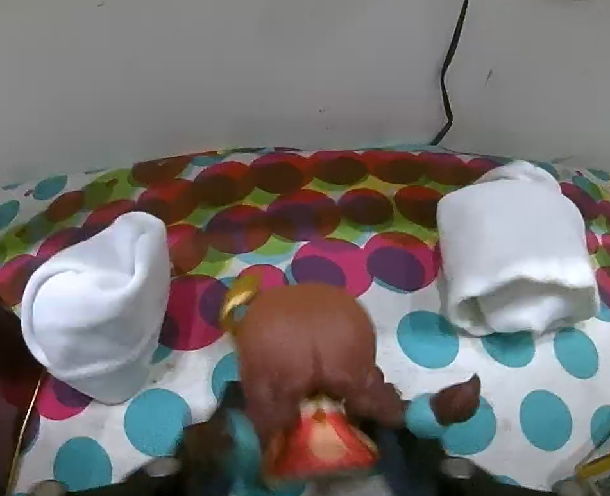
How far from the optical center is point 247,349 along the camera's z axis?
0.335ft

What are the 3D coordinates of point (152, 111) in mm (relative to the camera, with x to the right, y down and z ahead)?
(-82, -76, 194)

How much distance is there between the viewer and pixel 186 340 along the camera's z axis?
137mm

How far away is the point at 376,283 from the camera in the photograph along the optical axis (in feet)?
0.506

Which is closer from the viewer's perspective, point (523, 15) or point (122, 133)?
point (523, 15)

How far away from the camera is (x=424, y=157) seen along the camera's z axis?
0.699ft

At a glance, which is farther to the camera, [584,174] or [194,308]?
[584,174]

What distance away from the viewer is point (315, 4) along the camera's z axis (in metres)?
0.159

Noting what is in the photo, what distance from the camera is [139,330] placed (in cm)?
10.8

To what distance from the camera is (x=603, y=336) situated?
13.5 cm

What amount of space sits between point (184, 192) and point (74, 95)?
0.289 feet

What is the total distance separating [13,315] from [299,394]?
106 millimetres

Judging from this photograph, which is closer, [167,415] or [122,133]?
[167,415]

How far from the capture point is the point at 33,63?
158mm

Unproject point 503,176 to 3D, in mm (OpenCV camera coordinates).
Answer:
(79, -30, 142)

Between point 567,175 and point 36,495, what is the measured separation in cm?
29.6

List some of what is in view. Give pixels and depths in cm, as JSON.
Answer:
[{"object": "polka-dot cloth", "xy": [539, 376], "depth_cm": 12.5}, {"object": "small rolled white sock", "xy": [95, 306], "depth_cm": 9.6}, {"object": "larger rolled white towel", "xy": [515, 254], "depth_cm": 11.8}, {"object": "small brown-haired doll", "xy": [308, 350], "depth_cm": 9.8}]

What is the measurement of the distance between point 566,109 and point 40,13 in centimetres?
30.3
